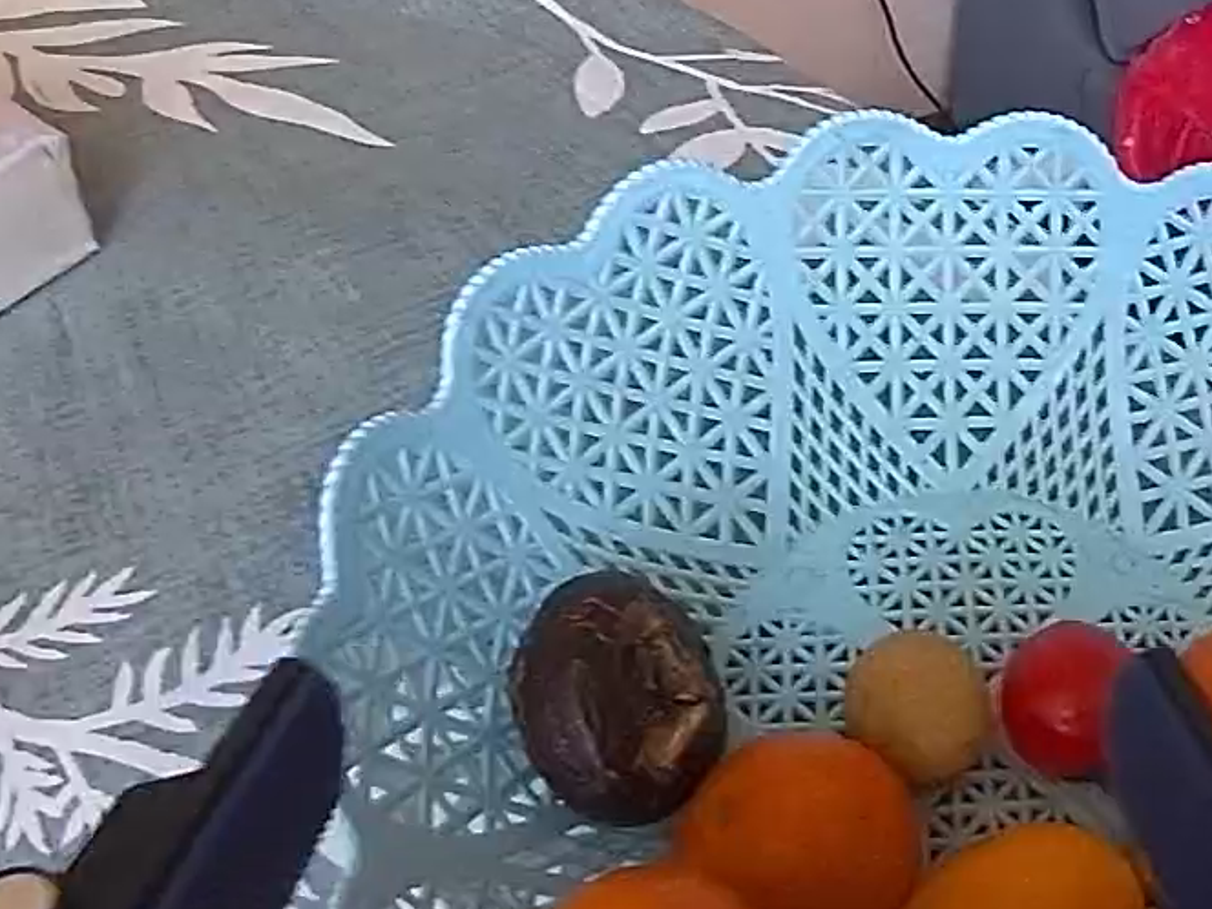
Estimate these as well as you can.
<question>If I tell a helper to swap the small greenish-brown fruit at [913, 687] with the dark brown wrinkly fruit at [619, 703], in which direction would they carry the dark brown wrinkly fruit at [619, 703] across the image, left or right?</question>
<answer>right</answer>
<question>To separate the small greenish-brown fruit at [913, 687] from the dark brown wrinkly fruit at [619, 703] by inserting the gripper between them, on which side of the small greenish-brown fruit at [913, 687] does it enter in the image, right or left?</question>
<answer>left</answer>
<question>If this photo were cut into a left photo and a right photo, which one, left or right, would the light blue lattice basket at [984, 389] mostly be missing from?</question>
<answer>left</answer>
